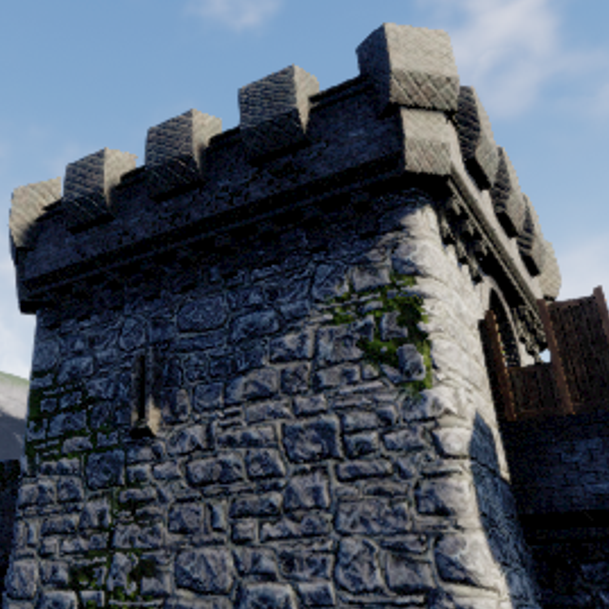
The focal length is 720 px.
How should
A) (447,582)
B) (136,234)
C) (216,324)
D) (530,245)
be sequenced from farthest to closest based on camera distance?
1. (530,245)
2. (136,234)
3. (216,324)
4. (447,582)

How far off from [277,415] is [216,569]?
289 centimetres

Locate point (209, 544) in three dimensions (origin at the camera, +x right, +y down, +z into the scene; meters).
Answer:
(-1.79, 4.29, 13.19)

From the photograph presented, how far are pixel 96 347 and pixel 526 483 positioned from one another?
356 inches

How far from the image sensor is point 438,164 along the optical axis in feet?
45.1

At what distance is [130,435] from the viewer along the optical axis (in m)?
14.8

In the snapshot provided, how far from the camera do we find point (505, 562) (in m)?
11.7

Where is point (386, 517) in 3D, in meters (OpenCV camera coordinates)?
(1.15, 3.31, 12.08)

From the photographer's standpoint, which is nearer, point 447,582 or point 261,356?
point 447,582

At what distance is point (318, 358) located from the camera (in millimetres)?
13565

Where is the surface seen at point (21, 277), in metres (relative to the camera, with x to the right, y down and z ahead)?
(-7.19, -0.68, 17.34)

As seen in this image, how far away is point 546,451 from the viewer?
559 inches

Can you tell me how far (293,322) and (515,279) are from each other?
7.01 metres

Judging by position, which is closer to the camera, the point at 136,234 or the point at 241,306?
the point at 241,306

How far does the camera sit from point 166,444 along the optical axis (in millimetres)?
14328

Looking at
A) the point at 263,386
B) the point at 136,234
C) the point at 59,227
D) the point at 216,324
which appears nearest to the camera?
the point at 263,386

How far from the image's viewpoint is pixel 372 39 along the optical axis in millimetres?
14691

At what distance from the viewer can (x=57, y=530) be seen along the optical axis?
14.8 m

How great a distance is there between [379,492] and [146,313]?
6449 millimetres

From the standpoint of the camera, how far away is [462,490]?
1185cm

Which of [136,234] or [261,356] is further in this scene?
[136,234]

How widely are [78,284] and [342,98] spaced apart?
7.33m

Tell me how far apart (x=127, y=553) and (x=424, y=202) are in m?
8.71
